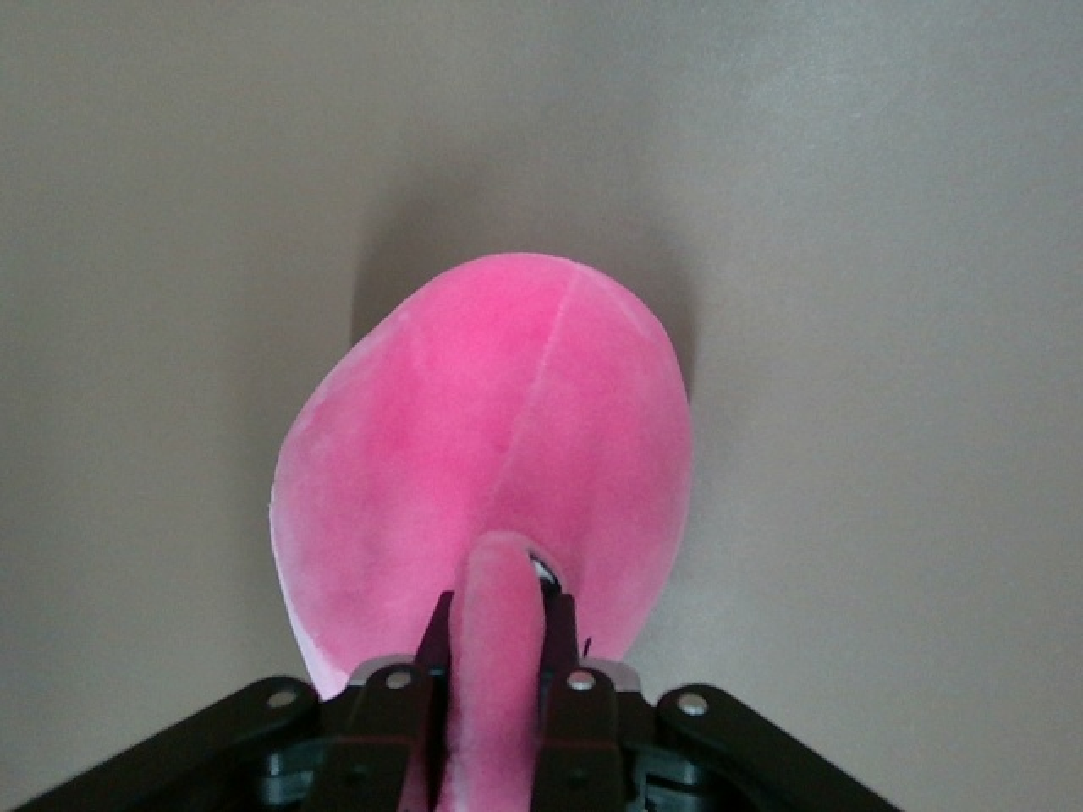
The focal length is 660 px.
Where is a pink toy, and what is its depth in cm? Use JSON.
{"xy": [505, 423], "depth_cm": 17.1}
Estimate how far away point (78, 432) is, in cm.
35.3
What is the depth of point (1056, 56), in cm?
21.0
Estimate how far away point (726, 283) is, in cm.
25.4
